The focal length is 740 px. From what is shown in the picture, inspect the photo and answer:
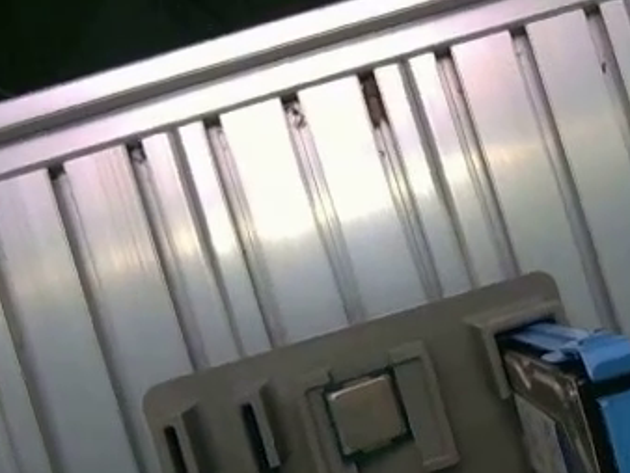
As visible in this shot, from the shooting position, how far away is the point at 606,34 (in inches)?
14.59

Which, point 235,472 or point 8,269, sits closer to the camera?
point 235,472

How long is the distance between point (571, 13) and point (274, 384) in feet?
0.78

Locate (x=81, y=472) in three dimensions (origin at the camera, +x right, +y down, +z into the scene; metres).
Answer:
(-0.113, 0.116, 0.371)

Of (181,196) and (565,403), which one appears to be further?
(181,196)

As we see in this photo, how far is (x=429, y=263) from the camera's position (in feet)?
1.20

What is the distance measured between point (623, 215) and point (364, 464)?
0.18 m

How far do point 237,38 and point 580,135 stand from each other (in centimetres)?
17.9

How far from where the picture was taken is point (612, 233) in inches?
14.11

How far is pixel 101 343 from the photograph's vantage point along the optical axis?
0.38 m

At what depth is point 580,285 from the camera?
0.36 metres

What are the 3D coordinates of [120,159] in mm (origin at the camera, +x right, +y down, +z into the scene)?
(-95, -38, 380)

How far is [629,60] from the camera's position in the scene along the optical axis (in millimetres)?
363

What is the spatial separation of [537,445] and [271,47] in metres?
0.23

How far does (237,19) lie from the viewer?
4.040 ft

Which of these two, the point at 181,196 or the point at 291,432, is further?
the point at 181,196

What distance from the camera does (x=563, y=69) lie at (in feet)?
1.20
